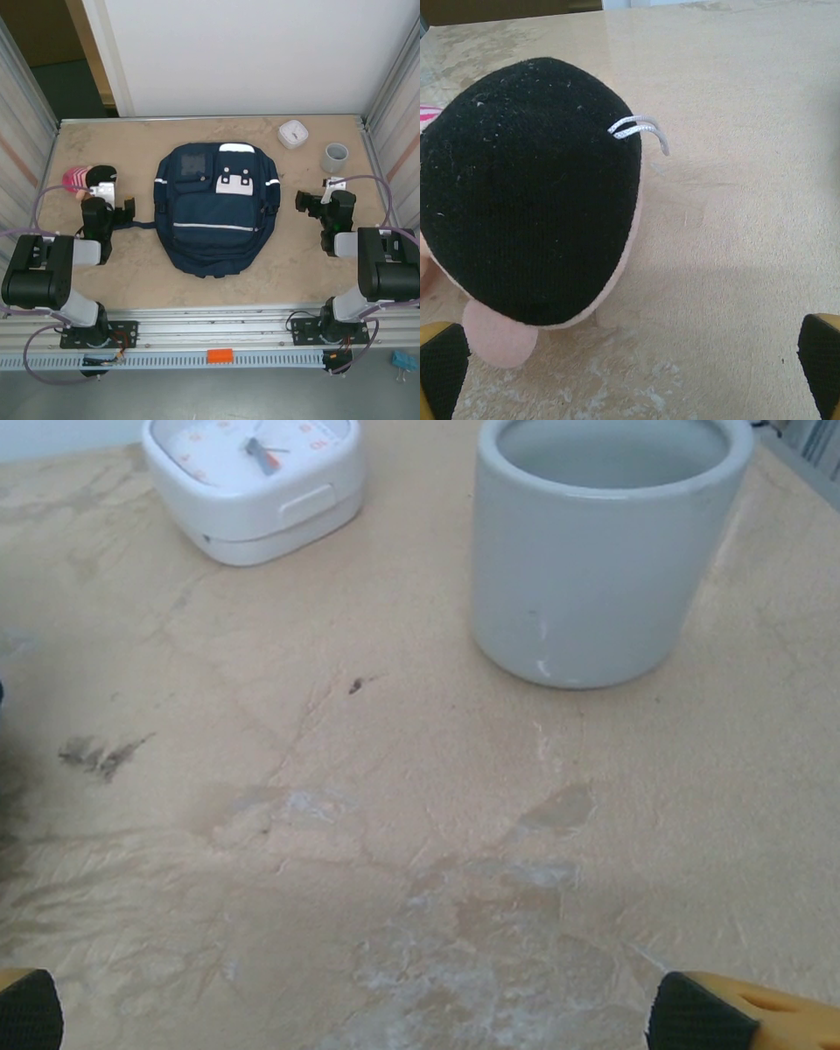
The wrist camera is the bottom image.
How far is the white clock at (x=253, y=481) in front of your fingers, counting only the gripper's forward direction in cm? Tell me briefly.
21 cm.

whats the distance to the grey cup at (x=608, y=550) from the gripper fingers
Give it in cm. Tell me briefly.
About 14 cm straight-line.

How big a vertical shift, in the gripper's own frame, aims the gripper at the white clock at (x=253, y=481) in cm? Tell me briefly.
Roughly 8 cm up.

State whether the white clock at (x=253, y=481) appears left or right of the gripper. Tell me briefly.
Left!

